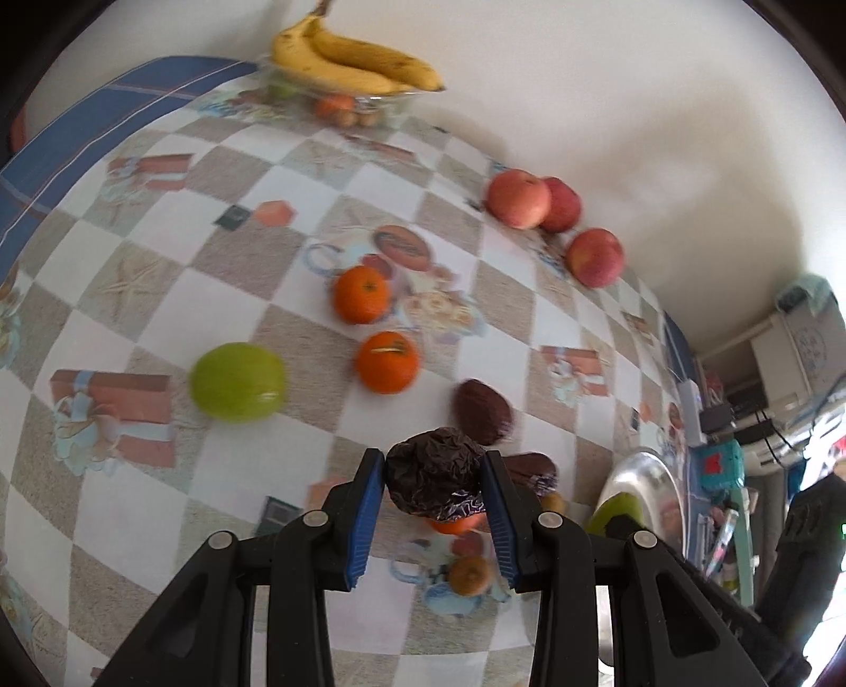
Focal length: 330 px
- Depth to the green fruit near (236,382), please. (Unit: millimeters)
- Estimated at 126 mm.
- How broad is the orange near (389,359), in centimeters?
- Maybe 3.5 cm.
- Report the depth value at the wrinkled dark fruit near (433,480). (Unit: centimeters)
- Roughly 11.0 cm.
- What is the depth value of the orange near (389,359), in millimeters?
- Maybe 174 mm.
